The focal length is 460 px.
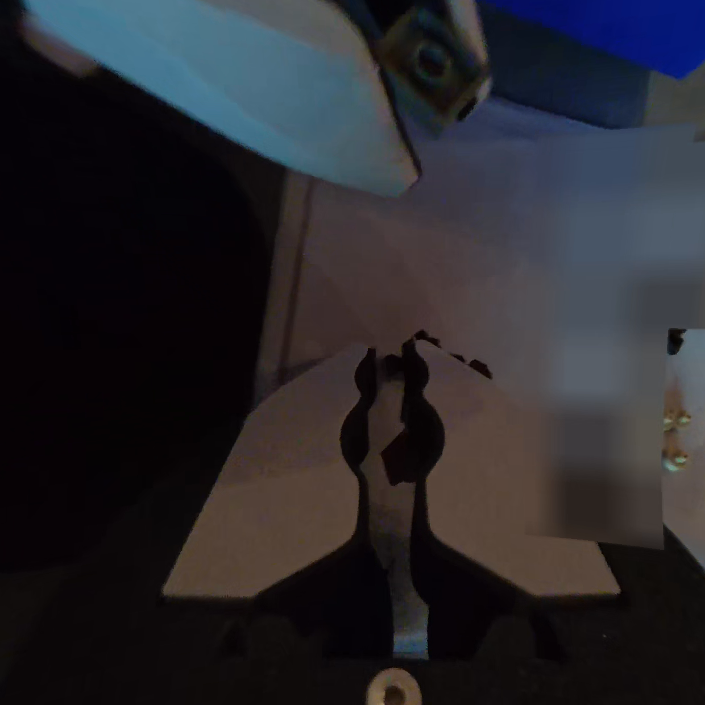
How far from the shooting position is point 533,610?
0.058 metres

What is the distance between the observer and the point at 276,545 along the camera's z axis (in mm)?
69

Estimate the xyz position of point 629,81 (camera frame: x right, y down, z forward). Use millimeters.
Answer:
(118, -113, 190)

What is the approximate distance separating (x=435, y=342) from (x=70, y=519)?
0.371ft

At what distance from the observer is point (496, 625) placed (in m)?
0.055

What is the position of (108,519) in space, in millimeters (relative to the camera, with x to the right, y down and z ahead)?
(-61, 43, 120)

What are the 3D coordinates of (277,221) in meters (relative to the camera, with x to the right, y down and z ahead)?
(-0.023, -0.041, 0.155)

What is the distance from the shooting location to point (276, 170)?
0.158m

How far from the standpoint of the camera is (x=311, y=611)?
0.067 m

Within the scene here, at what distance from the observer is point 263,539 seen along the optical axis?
70 millimetres

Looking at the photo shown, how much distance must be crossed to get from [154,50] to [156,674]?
3.05 inches

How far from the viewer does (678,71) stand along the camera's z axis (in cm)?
17.8

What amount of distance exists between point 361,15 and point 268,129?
50 millimetres

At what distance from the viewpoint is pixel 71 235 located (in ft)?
0.455

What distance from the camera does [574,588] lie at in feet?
0.194

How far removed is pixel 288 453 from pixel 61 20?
0.069 meters
